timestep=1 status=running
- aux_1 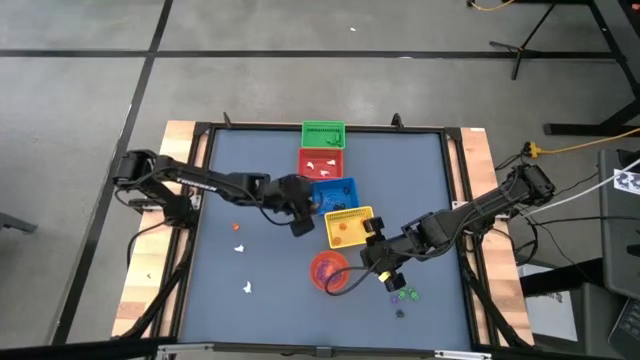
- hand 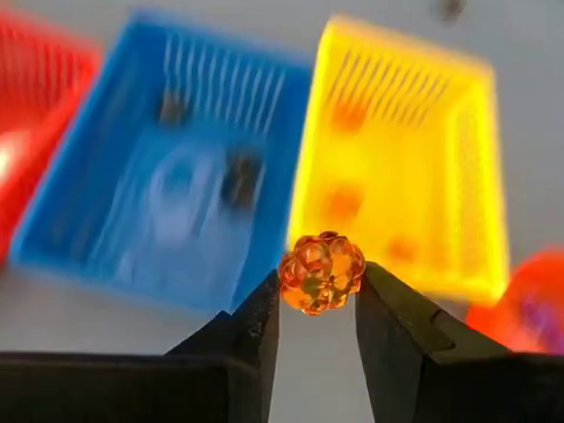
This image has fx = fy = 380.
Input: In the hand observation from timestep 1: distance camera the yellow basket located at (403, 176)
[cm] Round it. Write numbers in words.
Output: Twenty-seven centimetres.
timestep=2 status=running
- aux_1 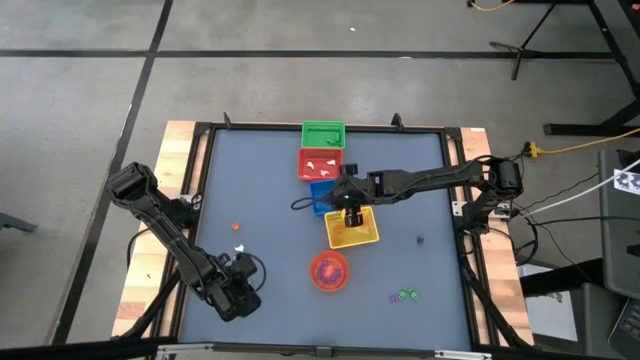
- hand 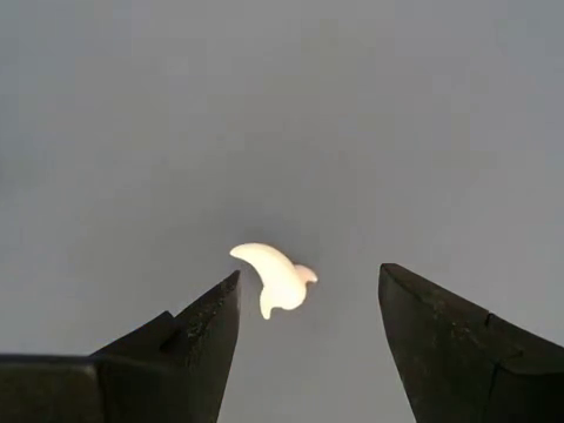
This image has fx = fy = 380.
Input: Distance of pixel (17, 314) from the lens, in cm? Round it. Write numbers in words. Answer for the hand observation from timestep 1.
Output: Nineteen centimetres.
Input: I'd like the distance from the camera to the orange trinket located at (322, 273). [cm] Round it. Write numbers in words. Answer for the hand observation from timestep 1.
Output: Ten centimetres.
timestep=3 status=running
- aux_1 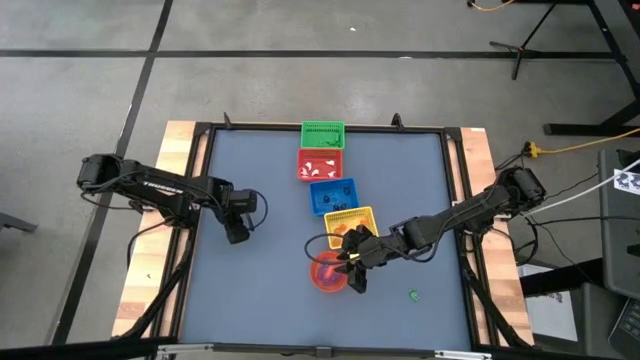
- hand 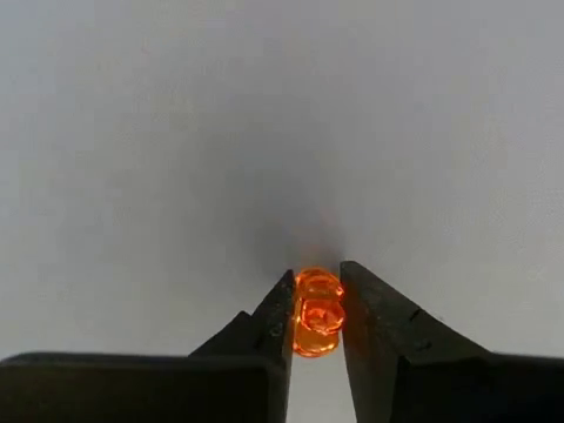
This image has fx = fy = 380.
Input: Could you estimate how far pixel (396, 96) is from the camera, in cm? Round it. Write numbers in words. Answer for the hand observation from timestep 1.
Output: Twenty-seven centimetres.
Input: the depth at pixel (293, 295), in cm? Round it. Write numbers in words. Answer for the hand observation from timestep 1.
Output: Ten centimetres.
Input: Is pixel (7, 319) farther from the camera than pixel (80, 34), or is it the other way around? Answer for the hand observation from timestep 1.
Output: Pixel (80, 34).
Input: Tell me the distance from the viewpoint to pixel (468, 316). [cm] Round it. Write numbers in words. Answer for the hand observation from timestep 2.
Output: Seven centimetres.
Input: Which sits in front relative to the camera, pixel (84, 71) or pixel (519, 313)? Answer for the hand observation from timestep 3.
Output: Pixel (84, 71).
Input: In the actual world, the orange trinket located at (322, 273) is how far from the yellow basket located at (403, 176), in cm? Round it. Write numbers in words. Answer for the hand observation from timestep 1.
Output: Nineteen centimetres.
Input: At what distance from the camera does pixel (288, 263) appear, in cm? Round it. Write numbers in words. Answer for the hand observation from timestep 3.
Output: Twelve centimetres.
